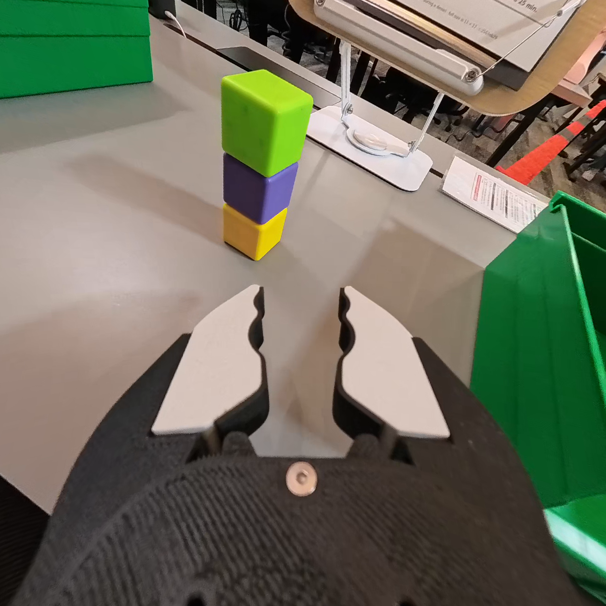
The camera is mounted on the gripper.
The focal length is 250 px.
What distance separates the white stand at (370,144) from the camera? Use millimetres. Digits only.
421
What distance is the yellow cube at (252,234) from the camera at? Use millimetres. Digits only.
215
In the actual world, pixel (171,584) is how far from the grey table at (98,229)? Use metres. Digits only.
0.257
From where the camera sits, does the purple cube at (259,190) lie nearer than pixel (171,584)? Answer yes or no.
no
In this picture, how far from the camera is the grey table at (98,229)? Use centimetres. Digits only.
21.5
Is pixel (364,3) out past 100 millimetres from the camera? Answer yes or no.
yes
